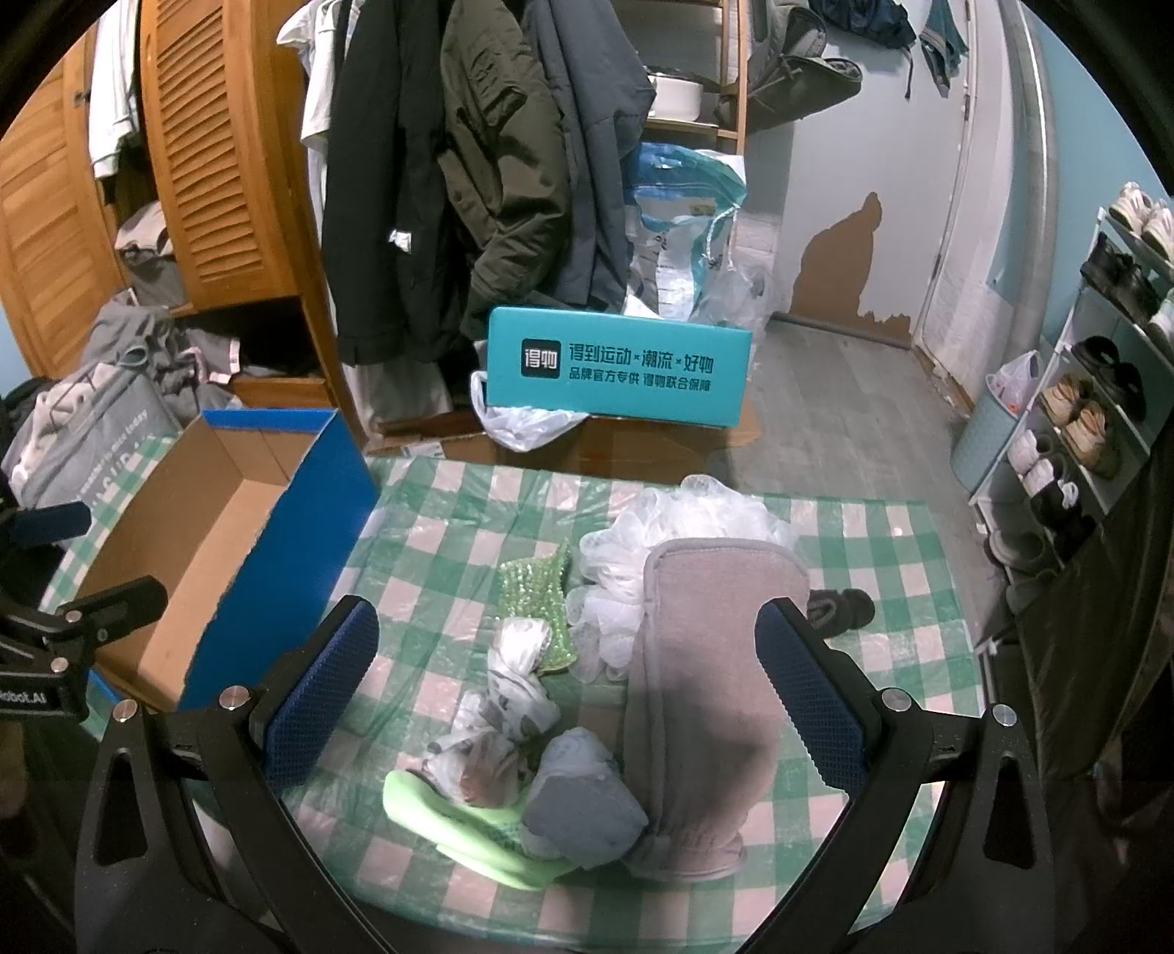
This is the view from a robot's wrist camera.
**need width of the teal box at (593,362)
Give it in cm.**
Maybe 13.1cm.

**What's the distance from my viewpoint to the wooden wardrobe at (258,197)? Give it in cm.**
It's roughly 54.9cm from the lens.

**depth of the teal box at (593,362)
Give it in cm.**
Estimated at 56.3cm.

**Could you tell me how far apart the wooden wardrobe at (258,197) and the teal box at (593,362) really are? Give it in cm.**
Just about 68.1cm.

